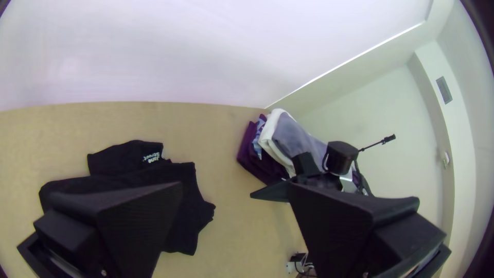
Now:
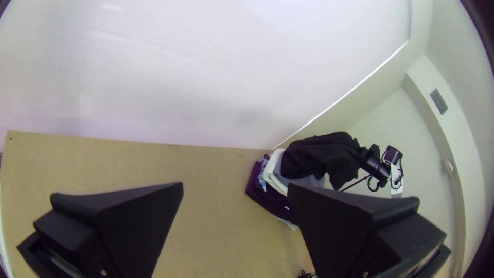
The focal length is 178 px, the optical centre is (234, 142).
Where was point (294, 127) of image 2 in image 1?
[292, 86]
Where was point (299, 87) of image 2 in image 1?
[305, 40]
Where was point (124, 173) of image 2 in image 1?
[84, 146]
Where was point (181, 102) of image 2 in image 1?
[159, 48]
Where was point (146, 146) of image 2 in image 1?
[113, 106]
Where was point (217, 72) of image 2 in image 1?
[207, 11]
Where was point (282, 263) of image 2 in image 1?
[276, 243]
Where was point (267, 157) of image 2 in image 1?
[263, 118]
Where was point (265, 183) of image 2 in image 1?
[261, 150]
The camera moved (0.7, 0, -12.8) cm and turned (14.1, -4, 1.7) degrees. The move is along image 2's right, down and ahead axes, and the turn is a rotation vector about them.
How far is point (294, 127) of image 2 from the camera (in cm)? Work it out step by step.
Same point in image 1: (292, 86)
Lens distortion: small
Corrected for the turn = (292, 86) rotated by (-14.1, 4, -1.7) degrees = (302, 129)
Parallax in x = 302 - 294 = 8 px, too small to triangulate
Depth by eye: about 115.3 cm
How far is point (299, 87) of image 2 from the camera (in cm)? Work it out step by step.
Same point in image 1: (305, 40)
Lens distortion: too large to triangulate
Depth by eye: about 76.5 cm
